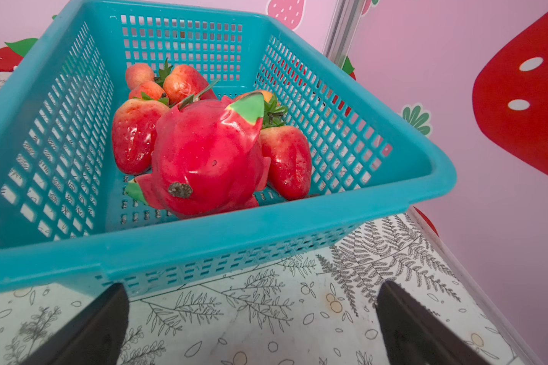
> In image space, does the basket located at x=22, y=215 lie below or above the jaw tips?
above
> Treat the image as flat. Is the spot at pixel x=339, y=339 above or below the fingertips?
below
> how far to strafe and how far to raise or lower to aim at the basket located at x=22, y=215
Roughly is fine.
left 11 cm; up 0 cm
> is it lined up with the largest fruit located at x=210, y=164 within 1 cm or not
no
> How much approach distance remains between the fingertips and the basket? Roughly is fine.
about 4 cm
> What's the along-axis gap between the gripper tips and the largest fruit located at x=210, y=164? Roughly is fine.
about 8 cm
